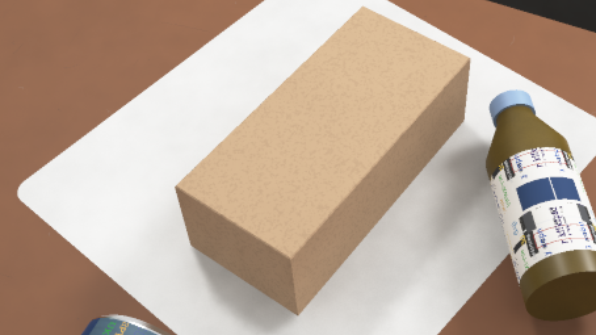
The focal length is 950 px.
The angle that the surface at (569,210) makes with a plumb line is 77°.
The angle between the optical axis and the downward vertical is 38°.
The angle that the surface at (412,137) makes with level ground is 90°.
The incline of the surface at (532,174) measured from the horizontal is 18°.
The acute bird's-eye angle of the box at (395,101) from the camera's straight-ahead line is 43°.
